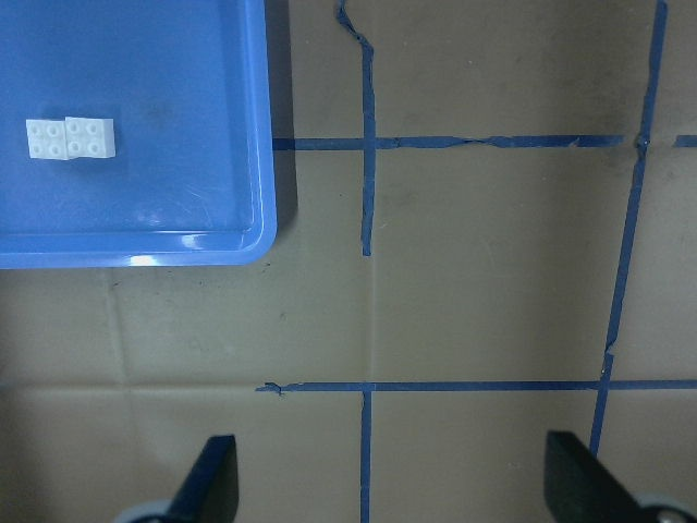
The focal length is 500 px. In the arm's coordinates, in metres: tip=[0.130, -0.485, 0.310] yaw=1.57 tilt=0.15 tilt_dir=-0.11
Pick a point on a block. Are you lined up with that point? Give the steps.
Block: at (45, 133)
Where the gripper would land: (370, 244)
Error right in the picture ~ -0.270 m
Error up in the picture ~ 0.104 m
Picture right, in the arm's axes = (cos(yaw), sin(yaw)) = (cos(1.57), sin(1.57)) = (0.001, 1.000)
Picture up, in the arm's axes = (-sin(yaw), cos(yaw)) = (-1.000, 0.001)
Move = error right * picture right + error up * picture up = -0.270 * (0.001, 1.000) + 0.104 * (-1.000, 0.001) = (-0.104, -0.270) m
New position = tip + move = (0.130, -0.485) + (-0.104, -0.270) = (0.026, -0.755) m
Distance to move = sqrt((-0.104)**2 + (-0.270)**2) = 0.289 m
Lined up (within 0.02 m)? 0.289 >= 0.02, so no
